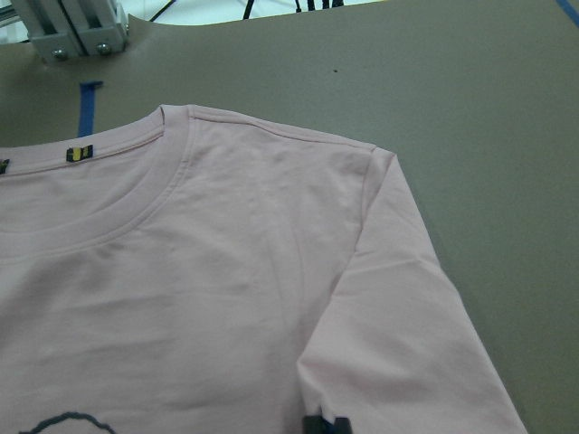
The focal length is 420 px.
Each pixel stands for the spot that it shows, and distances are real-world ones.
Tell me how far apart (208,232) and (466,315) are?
0.490ft

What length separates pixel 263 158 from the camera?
0.910 ft

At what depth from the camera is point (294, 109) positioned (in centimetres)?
30.1

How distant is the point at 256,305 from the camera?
0.226 m

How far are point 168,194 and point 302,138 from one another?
0.096 meters

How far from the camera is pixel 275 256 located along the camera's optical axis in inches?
9.47

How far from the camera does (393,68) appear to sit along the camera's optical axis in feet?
1.061

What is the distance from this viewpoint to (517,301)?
0.226 metres

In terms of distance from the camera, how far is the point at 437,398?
195 millimetres

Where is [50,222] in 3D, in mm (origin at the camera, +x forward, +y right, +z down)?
(254, -146, 4)

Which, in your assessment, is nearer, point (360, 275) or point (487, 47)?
point (360, 275)

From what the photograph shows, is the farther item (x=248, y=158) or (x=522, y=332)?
(x=248, y=158)

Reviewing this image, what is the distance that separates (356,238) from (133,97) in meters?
0.196

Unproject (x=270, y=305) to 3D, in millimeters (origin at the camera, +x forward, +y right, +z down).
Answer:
(226, -11, 48)

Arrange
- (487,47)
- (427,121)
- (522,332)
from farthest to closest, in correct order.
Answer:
(487,47), (427,121), (522,332)

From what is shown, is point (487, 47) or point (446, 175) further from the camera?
point (487, 47)

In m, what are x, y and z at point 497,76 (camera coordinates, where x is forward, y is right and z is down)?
(0.318, 0.157, -0.106)

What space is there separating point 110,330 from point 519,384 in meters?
0.208

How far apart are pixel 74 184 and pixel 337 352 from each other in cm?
19.4

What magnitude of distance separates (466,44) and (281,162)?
0.190 meters

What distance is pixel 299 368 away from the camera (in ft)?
0.657

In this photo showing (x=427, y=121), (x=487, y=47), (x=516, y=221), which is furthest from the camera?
(x=487, y=47)

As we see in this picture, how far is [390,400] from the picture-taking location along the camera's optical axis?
0.636 feet
